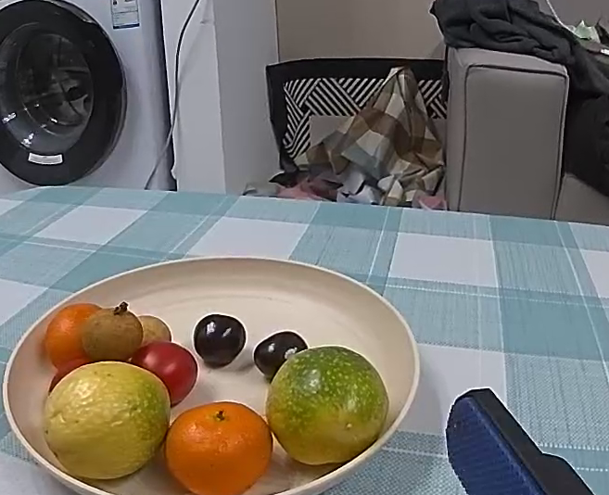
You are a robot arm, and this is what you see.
Pick the farther one: the point at (128, 318) or the point at (535, 284). Answer: The point at (535, 284).
What is the distance between the camera and the point at (135, 95)? Round it. Answer: 122 cm.
checking depth order, the point at (197, 69) or the point at (349, 458) nearer the camera? Answer: The point at (349, 458).
Which one is more distant from the lens: the point at (3, 437) or the point at (368, 178)? Answer: The point at (368, 178).
Length of the straight line joining the point at (349, 458) and the point at (535, 284)? Round it. Answer: 22 cm.
The point at (3, 437) is how far from the point at (135, 95)? Round it. Answer: 110 cm.
